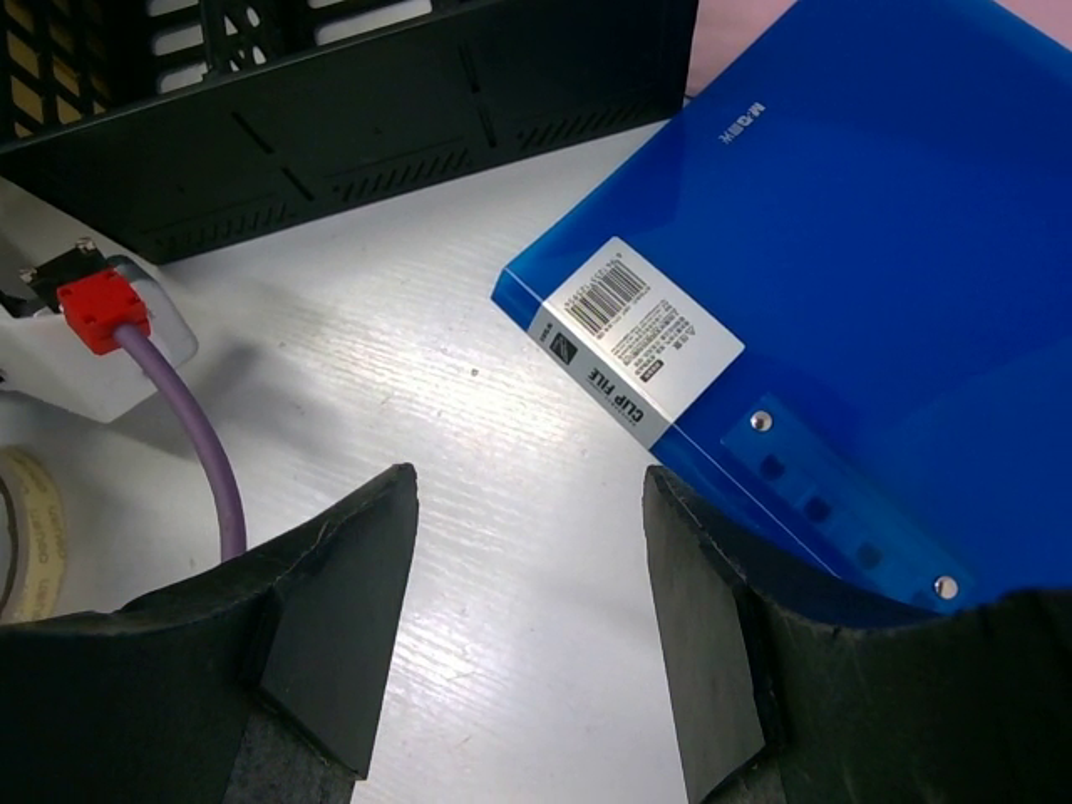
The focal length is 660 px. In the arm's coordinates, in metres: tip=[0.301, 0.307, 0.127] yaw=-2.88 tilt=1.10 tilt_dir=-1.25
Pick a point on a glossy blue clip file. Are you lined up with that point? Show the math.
Glossy blue clip file: at (858, 200)
Where the gripper would land, going straight down: (573, 510)
Error right in the picture ≈ 0.119 m
Error up in the picture ≈ 0.124 m
Picture right, in the arm's axes = (cos(yaw), sin(yaw)) = (cos(-2.88), sin(-2.88)) = (-0.966, -0.259)
Picture up, in the arm's axes = (-sin(yaw), cos(yaw)) = (0.259, -0.966)
Move = error right · picture right + error up · picture up = 0.119 · (-0.966, -0.259) + 0.124 · (0.259, -0.966) = (-0.083, -0.151) m
Goal = tip + move = (0.301, 0.307) + (-0.083, -0.151) = (0.218, 0.156) m
Length of the move = √((-0.083)² + (-0.151)²) = 0.172 m
Lined up (within 0.02 m)? 0.172 ≥ 0.02, so no
